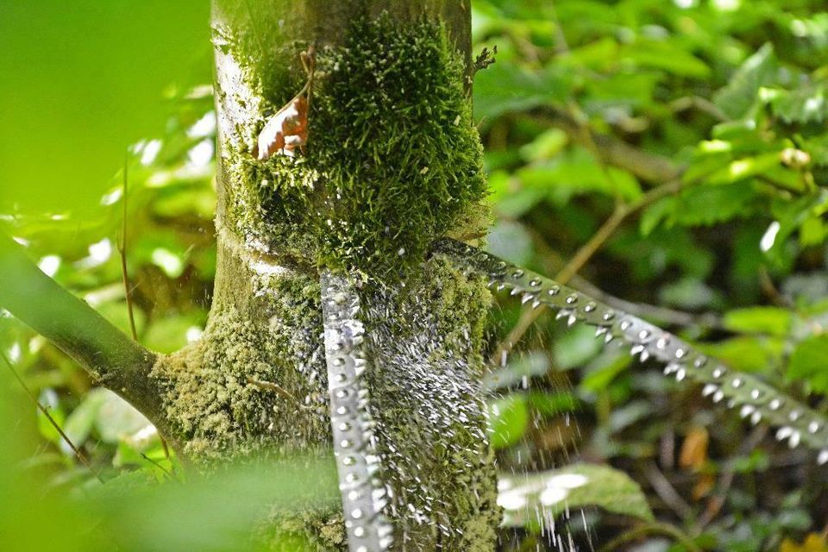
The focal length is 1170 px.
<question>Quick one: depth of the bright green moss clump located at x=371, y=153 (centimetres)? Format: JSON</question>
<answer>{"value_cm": 35.3}</answer>
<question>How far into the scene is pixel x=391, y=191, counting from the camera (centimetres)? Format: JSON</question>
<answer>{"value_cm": 35.7}</answer>
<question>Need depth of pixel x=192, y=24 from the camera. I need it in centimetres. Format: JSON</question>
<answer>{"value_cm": 21.5}</answer>
